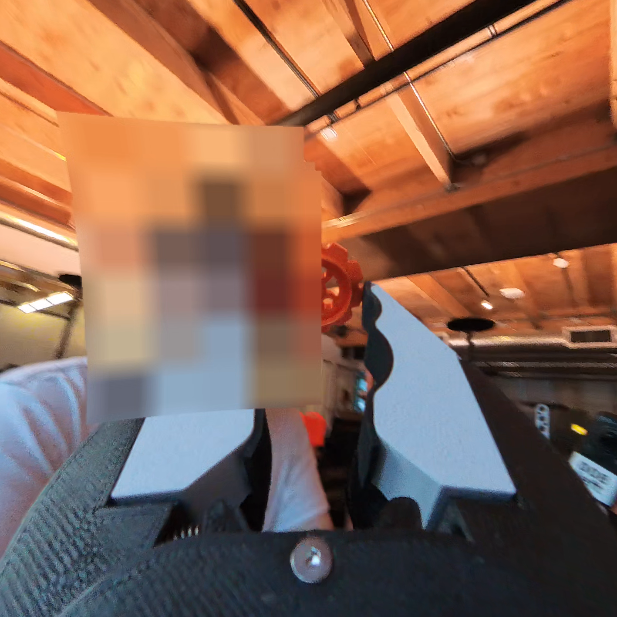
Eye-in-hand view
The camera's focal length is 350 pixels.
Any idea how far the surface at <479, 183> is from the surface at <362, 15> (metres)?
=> 1.69
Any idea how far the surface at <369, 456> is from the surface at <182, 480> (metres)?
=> 0.04
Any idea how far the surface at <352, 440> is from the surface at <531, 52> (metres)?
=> 3.03
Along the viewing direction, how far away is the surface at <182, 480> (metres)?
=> 0.06
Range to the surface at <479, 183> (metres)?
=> 3.16
